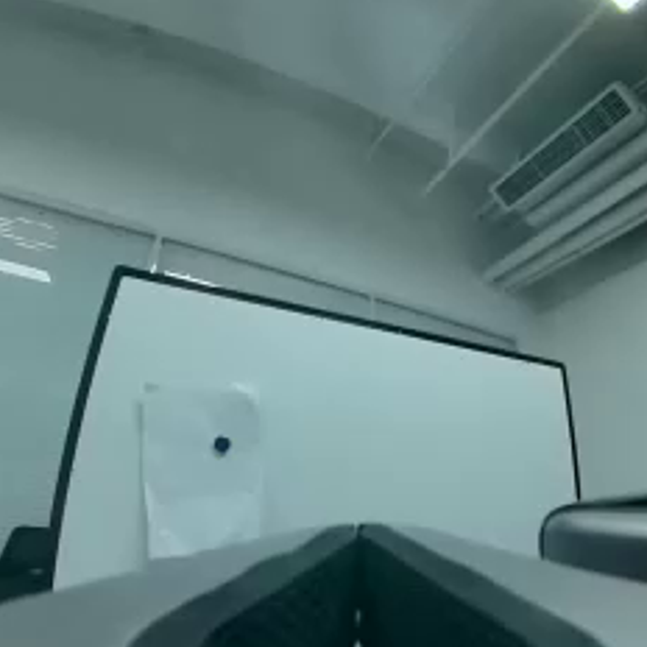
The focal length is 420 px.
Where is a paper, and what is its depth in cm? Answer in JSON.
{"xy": [202, 433], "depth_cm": 70.1}
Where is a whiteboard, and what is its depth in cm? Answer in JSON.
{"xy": [383, 422], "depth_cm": 85.5}
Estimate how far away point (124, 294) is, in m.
0.738
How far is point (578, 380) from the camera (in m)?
2.535
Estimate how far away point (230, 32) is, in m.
1.804
